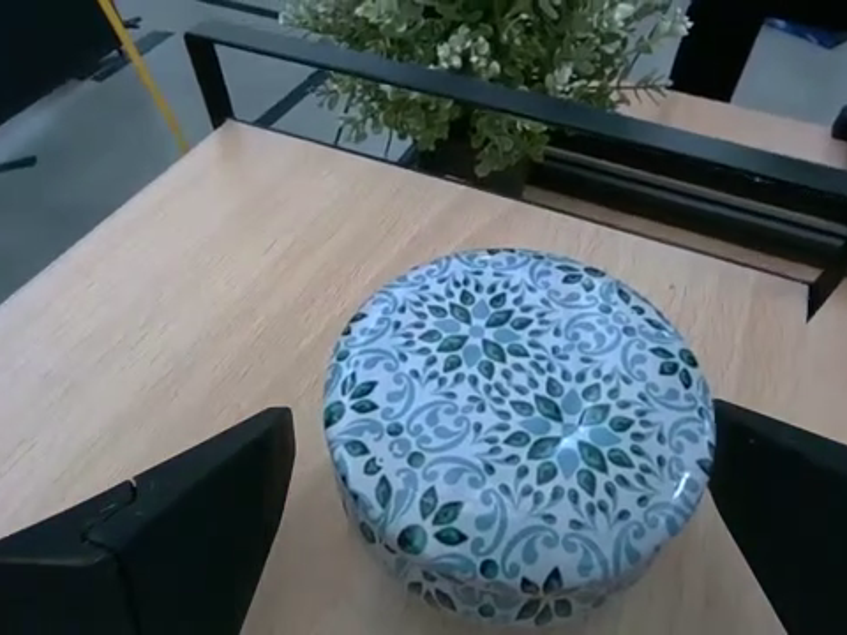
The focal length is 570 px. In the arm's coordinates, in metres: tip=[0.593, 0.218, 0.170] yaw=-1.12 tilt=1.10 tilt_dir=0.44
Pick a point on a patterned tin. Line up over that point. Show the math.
Patterned tin: at (523, 433)
Where the gripper would land: (489, 423)
Gap right in the picture ≈ 0.002 m
Gap up in the picture ≈ -0.017 m
Picture right, in the arm's axes = (cos(yaw), sin(yaw)) = (cos(-1.12), sin(-1.12)) = (0.436, -0.900)
Picture up, in the arm's axes = (-sin(yaw), cos(yaw)) = (0.900, 0.436)
Move = gap right × picture right + gap up × picture up = 0.002 × (0.436, -0.900) + (-0.017) × (0.900, 0.436) = (-0.014, -0.009) m
Target = tip + move = (0.593, 0.218) + (-0.014, -0.009) = (0.579, 0.209) m
Length of the move = √((-0.014)² + (-0.009)²) = 0.017 m
Lined up before the move (within 0.02 m)? 0.017 < 0.02, so yes
